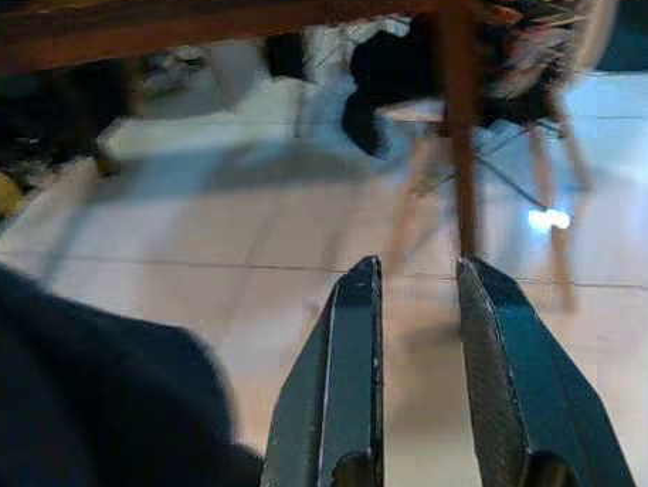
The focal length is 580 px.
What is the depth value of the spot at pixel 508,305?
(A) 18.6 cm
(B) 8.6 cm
(B) 8.6 cm
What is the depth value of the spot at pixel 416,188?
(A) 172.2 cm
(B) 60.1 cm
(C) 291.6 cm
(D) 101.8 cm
(D) 101.8 cm
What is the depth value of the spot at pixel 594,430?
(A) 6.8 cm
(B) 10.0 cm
(A) 6.8 cm
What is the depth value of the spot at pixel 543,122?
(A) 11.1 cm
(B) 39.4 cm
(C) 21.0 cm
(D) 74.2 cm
(D) 74.2 cm
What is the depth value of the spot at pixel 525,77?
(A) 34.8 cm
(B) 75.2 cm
(B) 75.2 cm
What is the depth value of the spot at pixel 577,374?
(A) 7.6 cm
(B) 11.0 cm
(A) 7.6 cm
